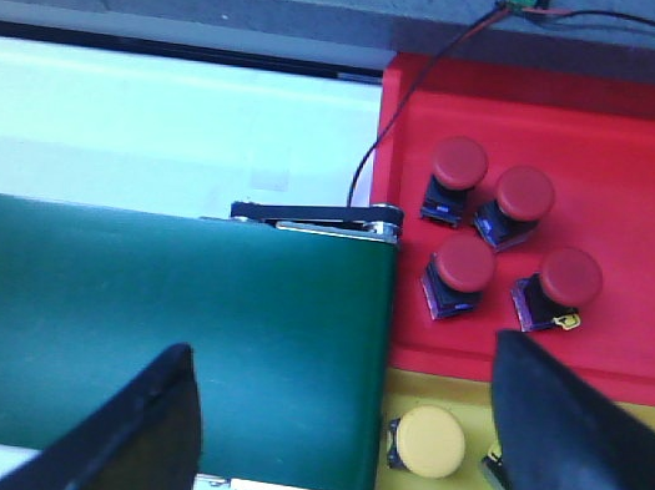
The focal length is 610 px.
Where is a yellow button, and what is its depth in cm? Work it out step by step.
Pixel: (431, 438)
Edge pixels: (397, 441), (464, 441)
Span in the image = 464 - 397 = 67 px
True span: about 3.6 cm
Distance from the camera = focal length * true span / span in the image = 610 * 3.6 / 67 = 32.8 cm
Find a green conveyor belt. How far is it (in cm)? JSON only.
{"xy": [66, 297], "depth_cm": 36.9}
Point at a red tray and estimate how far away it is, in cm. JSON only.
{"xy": [640, 160], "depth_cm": 48.9}
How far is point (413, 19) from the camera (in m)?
0.427
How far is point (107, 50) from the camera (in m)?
0.521
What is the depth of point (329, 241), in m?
0.387
